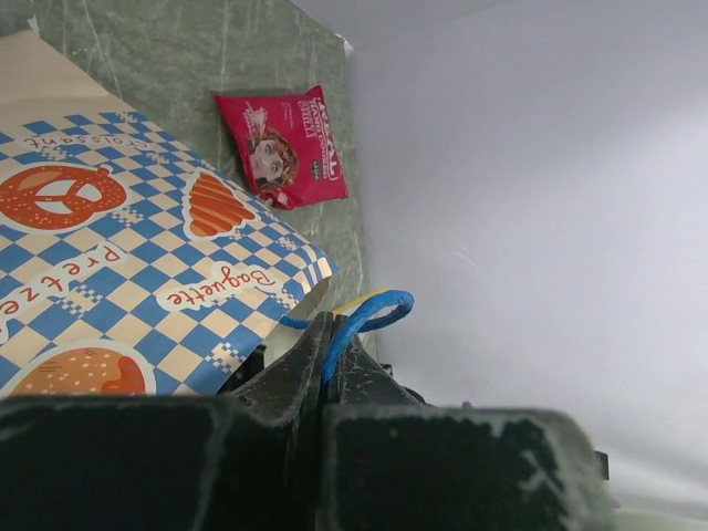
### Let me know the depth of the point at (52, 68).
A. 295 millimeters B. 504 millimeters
A.

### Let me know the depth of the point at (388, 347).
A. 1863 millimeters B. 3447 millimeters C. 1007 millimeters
C.

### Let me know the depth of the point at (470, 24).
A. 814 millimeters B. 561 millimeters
A.

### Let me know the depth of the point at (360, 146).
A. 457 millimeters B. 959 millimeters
B.

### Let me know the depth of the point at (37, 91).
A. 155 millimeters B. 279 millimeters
B.

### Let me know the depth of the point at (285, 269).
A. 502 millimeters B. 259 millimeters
B.

